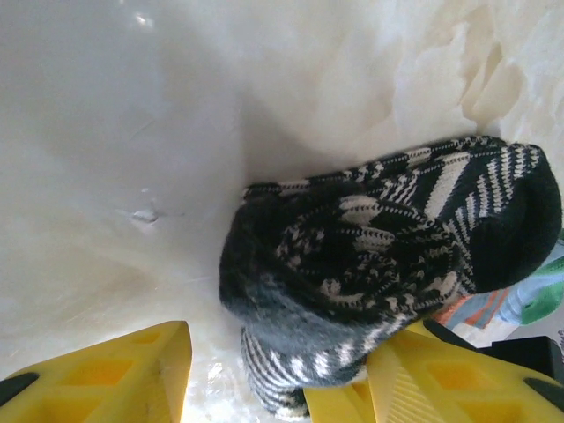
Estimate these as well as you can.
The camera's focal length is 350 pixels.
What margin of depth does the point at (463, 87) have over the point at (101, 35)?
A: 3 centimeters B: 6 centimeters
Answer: B
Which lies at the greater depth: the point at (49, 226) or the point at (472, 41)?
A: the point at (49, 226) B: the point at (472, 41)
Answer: B
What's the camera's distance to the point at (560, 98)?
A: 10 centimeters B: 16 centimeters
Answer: B
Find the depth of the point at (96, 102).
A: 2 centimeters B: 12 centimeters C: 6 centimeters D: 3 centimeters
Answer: C
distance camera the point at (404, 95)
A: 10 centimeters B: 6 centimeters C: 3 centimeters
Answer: A
